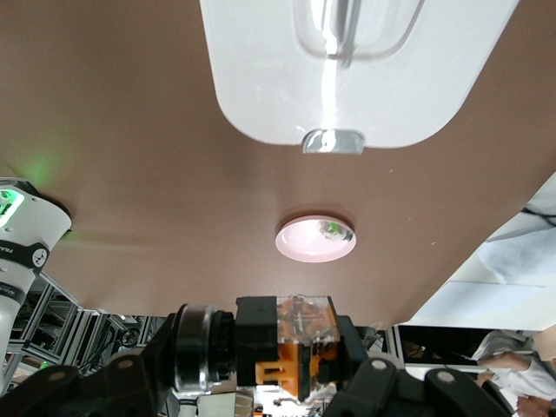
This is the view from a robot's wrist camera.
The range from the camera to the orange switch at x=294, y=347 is 122 mm.
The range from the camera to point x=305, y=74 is 296 mm.
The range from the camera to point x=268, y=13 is 257 mm.
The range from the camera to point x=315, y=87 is 306 mm.
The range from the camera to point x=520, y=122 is 511 mm.
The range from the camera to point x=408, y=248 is 820 mm.
